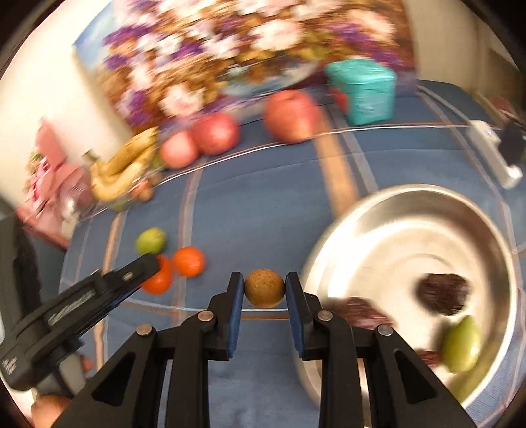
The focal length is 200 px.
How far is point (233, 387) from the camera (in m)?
0.157
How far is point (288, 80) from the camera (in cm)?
26.7
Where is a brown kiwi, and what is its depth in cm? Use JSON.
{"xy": [264, 288], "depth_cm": 12.1}
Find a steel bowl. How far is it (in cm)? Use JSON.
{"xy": [411, 211], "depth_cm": 16.0}
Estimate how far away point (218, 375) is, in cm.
16.8
